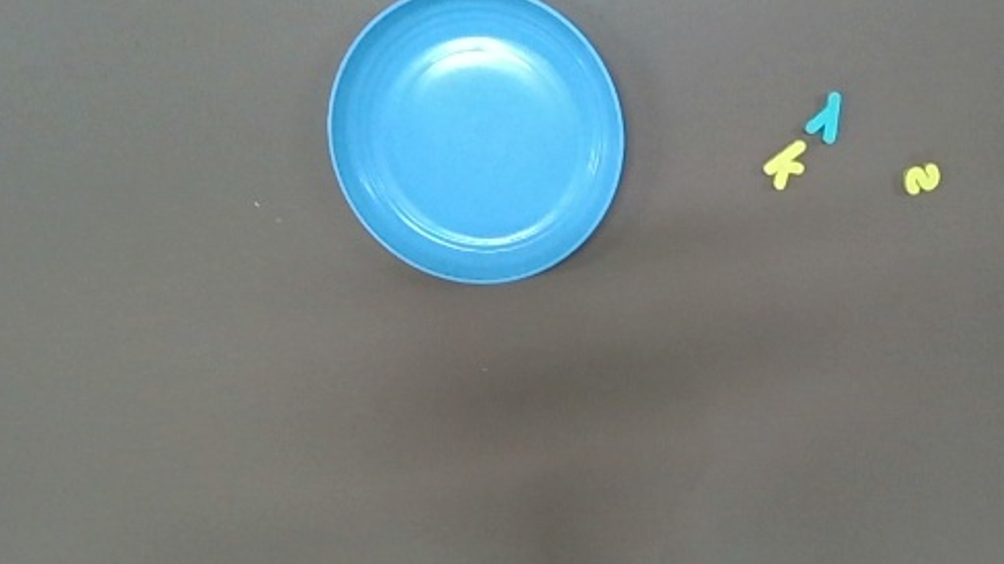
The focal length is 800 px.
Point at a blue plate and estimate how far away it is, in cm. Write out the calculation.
Position in the image: (476, 134)
Opposite edges: (369, 25), (583, 239)
Apparent size = √((583 − 369)² + (239 − 25)²) = 303 px
Real size ≈ 19.7 cm
Depth = focal length × real size ÷ apparent size = 800 × 19.7 ÷ 303 = 52.0 cm
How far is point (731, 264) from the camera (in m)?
0.592
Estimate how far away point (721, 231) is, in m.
0.584
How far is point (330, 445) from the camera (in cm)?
63.0
